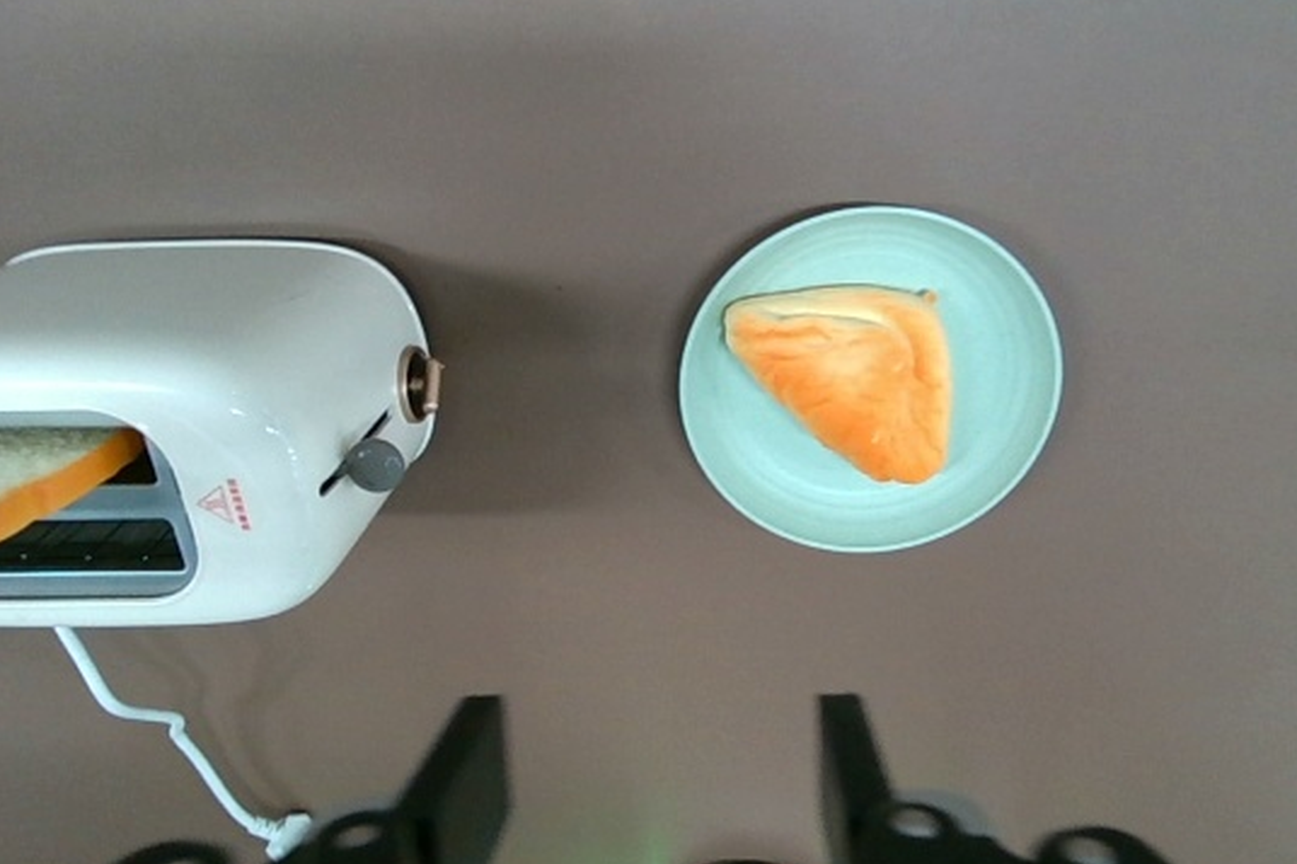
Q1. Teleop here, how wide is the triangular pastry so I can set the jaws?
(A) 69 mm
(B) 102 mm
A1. B

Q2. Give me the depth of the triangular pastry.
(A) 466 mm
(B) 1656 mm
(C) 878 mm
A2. A

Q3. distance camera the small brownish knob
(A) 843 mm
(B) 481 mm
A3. B

